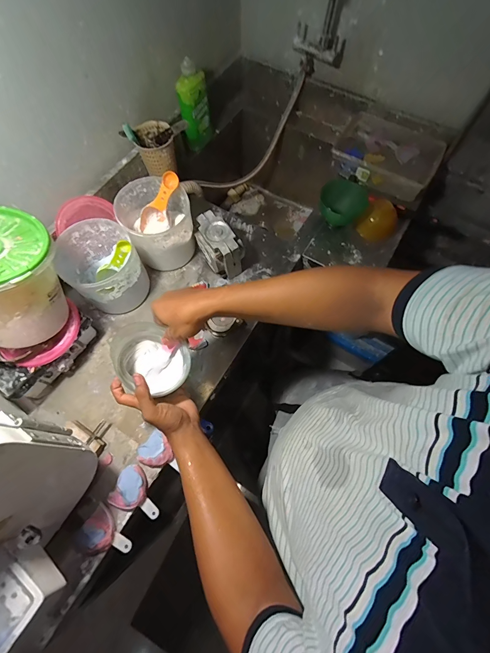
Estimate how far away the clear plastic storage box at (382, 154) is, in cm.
87.0
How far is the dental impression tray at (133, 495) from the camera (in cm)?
57.2
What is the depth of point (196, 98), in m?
0.825
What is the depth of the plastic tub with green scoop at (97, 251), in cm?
68.9
